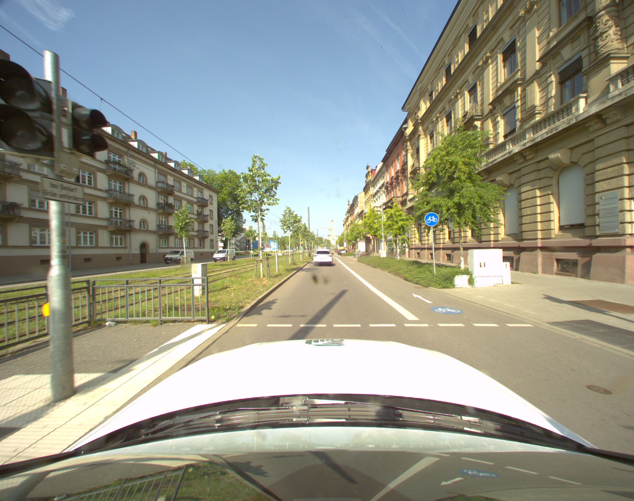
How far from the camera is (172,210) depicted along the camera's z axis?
1514 inches

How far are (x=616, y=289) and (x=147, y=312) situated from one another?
13.6 meters

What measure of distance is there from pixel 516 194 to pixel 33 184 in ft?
120

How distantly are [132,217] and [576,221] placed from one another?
1612 inches

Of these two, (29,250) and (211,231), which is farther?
(211,231)

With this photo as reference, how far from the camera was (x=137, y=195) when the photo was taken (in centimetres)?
3150

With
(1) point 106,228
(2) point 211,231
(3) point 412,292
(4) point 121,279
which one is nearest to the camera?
(3) point 412,292

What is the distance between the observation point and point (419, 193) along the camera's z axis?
1206 centimetres

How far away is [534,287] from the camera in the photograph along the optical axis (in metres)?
8.33

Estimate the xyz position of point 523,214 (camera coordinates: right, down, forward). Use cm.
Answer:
(1087, -182, 1278)

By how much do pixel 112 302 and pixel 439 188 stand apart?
1356cm

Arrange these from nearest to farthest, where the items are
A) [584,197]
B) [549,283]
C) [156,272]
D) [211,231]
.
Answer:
[549,283], [584,197], [156,272], [211,231]

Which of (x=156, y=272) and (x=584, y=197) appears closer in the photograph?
(x=584, y=197)

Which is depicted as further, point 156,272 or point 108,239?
point 108,239

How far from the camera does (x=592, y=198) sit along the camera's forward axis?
9.45 metres

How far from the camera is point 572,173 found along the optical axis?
10498 millimetres

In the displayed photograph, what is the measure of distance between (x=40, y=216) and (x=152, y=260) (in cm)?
1381

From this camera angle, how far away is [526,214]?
12.4 metres

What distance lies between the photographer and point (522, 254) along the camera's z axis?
12.6m

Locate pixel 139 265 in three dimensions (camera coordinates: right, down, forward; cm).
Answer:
(-2218, 197, 2888)

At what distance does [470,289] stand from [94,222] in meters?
34.6

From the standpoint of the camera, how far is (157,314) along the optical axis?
5.62 m

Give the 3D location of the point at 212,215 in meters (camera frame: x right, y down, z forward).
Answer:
(-23.80, -7.28, 52.07)
